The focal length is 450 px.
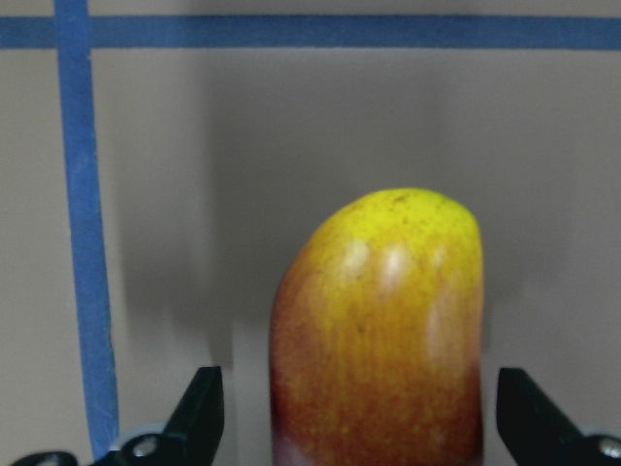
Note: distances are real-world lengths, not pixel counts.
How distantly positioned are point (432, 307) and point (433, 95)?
0.074 metres

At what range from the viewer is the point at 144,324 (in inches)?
6.41

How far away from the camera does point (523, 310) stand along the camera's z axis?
0.535ft

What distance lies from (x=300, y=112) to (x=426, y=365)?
89 millimetres

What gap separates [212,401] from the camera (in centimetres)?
13.5

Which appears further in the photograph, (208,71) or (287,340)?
(208,71)

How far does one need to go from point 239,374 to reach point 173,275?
4.4cm

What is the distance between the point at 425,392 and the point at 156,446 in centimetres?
6.8

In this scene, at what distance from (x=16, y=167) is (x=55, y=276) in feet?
0.131

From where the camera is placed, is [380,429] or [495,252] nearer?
[380,429]

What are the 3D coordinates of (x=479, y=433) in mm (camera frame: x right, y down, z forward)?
(46, 56, 125)

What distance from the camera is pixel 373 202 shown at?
130 millimetres

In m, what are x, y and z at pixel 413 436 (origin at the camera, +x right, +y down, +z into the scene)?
(0.026, 0.054, 0.120)

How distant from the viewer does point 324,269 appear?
121mm

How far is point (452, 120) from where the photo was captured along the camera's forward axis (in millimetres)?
152

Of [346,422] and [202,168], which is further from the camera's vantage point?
[202,168]

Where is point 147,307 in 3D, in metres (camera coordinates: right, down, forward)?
(-0.060, 0.027, 0.162)

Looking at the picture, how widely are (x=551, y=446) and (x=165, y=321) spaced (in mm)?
126

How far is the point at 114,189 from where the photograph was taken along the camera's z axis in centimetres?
15.5

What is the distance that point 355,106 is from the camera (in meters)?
0.151

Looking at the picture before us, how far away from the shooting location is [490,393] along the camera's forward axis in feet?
0.555
